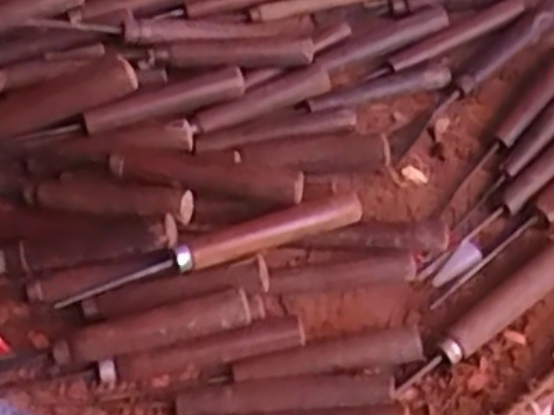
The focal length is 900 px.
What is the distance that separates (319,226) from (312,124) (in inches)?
3.22

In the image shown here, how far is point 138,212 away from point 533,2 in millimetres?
326

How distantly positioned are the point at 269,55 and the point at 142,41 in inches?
3.34

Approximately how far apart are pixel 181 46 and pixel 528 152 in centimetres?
23.4

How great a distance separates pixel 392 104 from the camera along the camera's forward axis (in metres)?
0.61

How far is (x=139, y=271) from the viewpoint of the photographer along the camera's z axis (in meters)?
0.51

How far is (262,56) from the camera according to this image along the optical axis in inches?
23.48

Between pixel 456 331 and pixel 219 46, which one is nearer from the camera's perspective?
pixel 456 331

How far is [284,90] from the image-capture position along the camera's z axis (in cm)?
59.4

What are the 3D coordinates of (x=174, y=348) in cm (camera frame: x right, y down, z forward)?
(-5.5, 7.6, 48.5)

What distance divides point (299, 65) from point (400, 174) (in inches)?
3.93

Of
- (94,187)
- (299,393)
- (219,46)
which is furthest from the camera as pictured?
(219,46)

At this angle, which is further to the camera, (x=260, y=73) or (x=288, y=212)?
(x=260, y=73)

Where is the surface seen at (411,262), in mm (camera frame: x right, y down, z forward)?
(79, 33, 529)

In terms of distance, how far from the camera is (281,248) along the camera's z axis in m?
0.55

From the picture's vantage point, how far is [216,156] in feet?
1.77

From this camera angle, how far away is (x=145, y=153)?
53.6 centimetres

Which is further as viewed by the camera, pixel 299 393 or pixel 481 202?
pixel 481 202

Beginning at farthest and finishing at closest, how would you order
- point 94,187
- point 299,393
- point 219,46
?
1. point 219,46
2. point 94,187
3. point 299,393

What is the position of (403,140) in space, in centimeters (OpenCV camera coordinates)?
(8.3, -4.4, 59.0)

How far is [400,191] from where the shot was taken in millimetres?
570

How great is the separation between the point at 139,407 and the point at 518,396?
0.21m

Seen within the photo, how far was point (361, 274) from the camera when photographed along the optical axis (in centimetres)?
53.2
